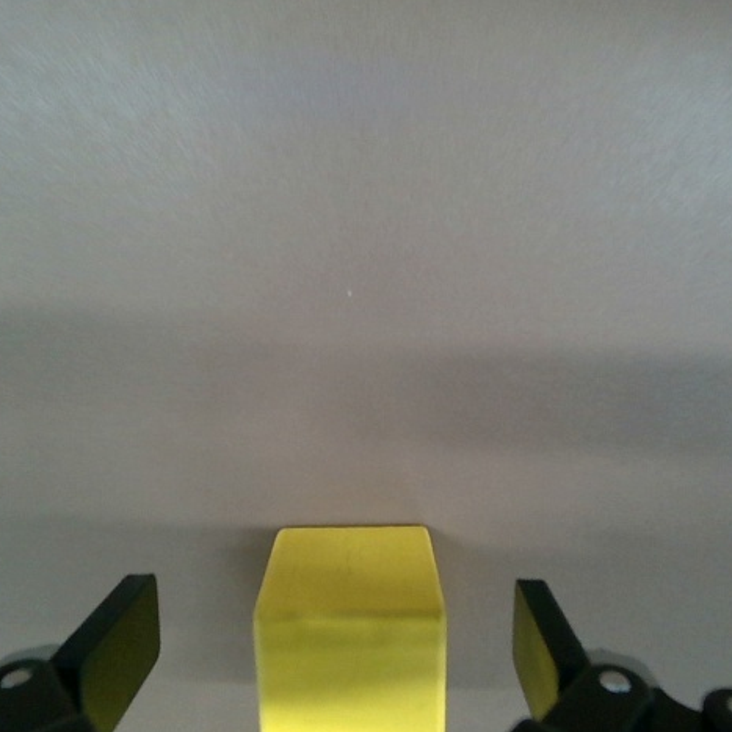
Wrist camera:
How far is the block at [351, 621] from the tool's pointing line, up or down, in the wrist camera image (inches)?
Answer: Roughly 0.1 inches down.
